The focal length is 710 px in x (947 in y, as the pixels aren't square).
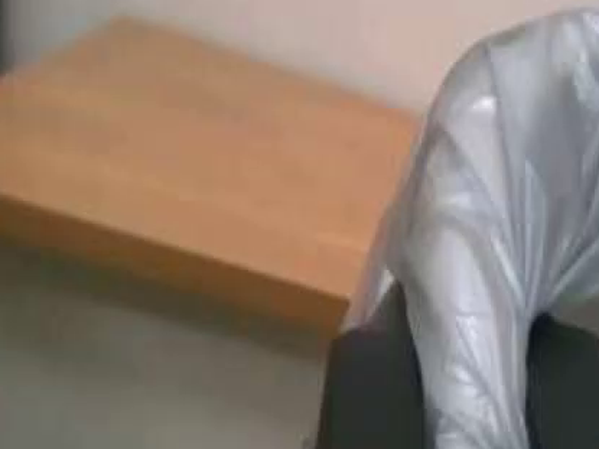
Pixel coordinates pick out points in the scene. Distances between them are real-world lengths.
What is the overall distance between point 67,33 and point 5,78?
0.234 m

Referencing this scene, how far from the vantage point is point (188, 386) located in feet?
0.991

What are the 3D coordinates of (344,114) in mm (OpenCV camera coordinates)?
(35, -60, 525)

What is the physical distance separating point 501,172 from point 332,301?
6.75 inches

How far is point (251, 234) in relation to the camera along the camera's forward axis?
0.301m

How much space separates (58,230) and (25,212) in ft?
0.041

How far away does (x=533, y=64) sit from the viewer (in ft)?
0.357

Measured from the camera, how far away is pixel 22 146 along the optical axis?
31.9 centimetres

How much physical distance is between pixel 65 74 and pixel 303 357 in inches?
8.30

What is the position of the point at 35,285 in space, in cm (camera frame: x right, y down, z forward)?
(-10.4, 1.9, 29.5)

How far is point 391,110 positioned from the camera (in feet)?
1.904

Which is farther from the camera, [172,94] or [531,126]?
[172,94]

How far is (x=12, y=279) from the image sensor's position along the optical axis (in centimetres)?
29.5

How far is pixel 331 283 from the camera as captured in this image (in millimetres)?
280

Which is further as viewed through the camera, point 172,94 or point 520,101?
point 172,94

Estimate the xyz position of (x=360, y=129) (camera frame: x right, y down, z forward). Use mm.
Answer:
(44, -49, 499)

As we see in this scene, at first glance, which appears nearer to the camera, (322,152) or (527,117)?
(527,117)

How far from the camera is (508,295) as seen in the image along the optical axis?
0.104 m

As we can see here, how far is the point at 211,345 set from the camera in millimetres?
296

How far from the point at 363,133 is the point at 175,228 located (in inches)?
9.09
